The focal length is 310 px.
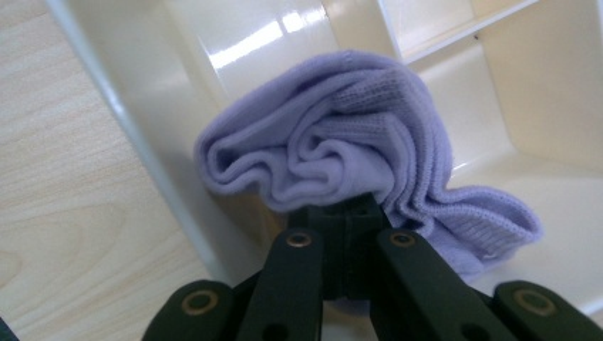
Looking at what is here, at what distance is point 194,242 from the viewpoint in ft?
0.445

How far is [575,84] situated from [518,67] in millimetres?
22

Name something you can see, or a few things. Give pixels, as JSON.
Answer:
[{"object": "bunched lilac cloth", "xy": [342, 152]}]

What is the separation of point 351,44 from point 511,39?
5.8 cm

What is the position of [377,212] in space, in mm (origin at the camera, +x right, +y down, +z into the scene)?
(19, 11, 79)

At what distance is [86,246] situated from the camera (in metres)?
0.130

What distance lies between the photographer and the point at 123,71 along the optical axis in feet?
0.381

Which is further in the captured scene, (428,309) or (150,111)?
(150,111)

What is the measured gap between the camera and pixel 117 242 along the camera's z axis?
0.431 feet

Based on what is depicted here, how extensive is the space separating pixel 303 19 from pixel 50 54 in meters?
0.095

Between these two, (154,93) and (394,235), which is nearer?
(394,235)

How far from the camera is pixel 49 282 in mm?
132

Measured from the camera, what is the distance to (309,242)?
0.071 metres

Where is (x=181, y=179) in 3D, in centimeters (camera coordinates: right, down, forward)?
(-5.0, 0.4, 12.8)

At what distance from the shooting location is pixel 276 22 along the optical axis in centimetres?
11.7

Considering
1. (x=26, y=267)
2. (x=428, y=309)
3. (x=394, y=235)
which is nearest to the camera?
(x=428, y=309)

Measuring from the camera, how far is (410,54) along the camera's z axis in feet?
0.409

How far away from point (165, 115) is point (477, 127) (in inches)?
5.18
